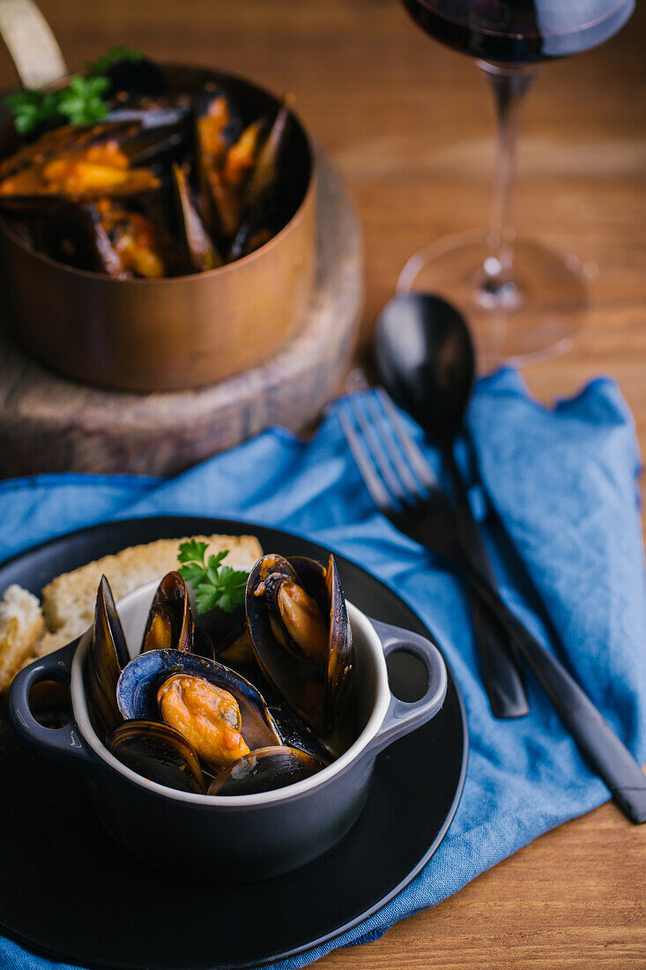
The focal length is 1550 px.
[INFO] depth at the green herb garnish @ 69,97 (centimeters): 67
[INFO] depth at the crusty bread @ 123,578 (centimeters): 60
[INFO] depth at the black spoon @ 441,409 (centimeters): 71
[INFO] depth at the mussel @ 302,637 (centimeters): 53
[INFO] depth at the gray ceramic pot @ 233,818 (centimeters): 49
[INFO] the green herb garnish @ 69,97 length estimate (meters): 0.06
